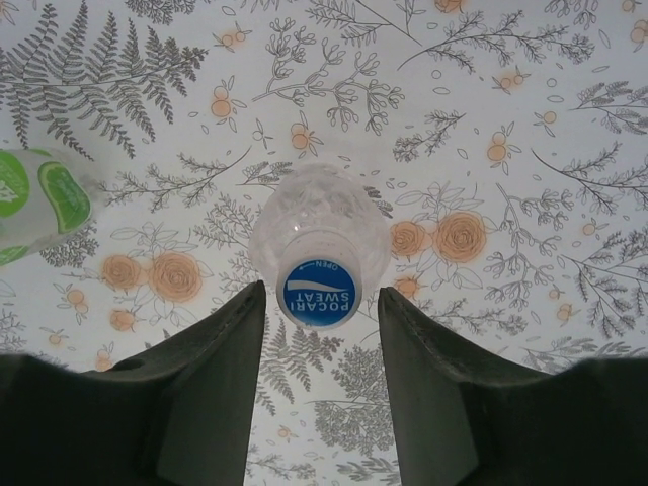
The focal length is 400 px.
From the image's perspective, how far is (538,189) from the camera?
0.946ft

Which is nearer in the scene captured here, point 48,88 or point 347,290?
point 347,290

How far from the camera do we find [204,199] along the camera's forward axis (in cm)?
28.7

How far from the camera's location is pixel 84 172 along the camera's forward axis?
281 millimetres

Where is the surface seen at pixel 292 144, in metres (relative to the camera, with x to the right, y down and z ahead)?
(-0.024, -0.068, 0.278)

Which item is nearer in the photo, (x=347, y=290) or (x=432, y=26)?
(x=347, y=290)

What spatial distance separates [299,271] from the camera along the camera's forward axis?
0.133 meters

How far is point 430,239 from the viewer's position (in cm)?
29.6

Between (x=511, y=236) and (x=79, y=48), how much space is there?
32.9 centimetres

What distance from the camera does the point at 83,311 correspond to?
30.7 cm

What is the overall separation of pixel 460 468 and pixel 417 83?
0.831 feet

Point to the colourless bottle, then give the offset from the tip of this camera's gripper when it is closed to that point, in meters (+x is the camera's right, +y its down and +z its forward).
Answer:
(319, 218), offset (-0.001, -0.028, 0.009)

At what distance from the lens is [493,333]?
12.44 inches

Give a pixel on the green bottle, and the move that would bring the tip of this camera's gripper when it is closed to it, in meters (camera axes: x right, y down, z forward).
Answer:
[41,203], offset (-0.158, -0.041, 0.072)

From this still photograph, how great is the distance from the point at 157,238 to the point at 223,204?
5.6 cm

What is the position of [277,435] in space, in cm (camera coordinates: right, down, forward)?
(-4.1, 16.6, 33.7)

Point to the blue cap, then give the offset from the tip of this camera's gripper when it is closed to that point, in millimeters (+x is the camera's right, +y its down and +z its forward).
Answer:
[319, 292], offset (0, -2, -15)

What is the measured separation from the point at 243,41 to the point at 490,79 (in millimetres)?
168

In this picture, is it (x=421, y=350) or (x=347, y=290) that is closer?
(x=421, y=350)

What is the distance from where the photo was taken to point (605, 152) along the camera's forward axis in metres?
0.282
